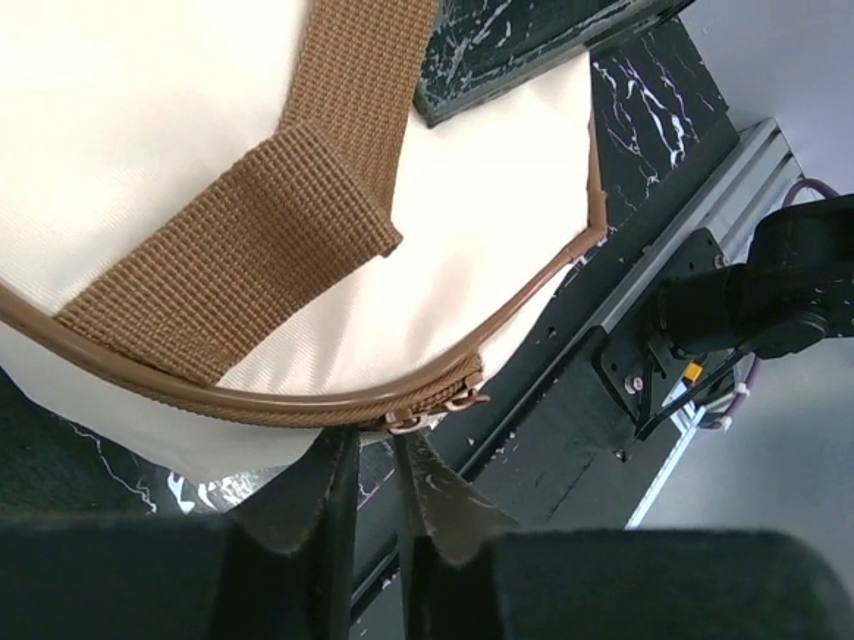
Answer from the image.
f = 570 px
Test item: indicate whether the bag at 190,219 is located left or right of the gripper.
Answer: left
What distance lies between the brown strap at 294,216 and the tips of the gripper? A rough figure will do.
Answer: about 7 cm
